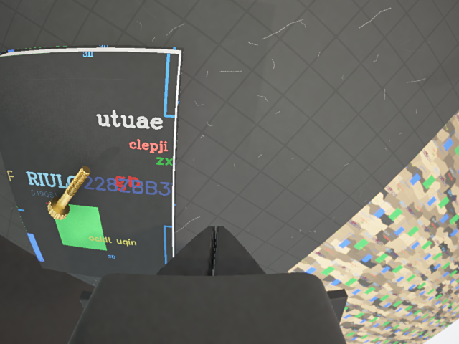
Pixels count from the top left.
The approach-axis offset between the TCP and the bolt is 33 mm.
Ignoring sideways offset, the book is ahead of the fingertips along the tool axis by 38 mm.
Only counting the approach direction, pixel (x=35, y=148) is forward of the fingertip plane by 36 mm.
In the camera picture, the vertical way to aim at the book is up.
